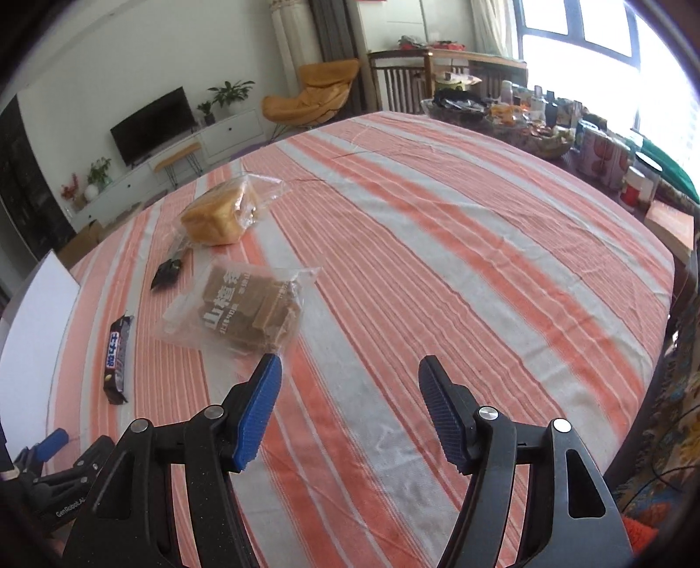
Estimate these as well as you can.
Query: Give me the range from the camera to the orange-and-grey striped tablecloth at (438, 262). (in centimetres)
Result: Somewhere near 20.5 centimetres.
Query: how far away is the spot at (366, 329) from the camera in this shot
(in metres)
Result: Roughly 0.177 metres.
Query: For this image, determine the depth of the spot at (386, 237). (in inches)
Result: I'd say 9.3 inches.
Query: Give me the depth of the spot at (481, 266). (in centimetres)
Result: About 19.3 centimetres from the camera.
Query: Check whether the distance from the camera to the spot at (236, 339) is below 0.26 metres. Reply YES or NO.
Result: YES
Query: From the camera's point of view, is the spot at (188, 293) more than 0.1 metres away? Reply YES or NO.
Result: YES
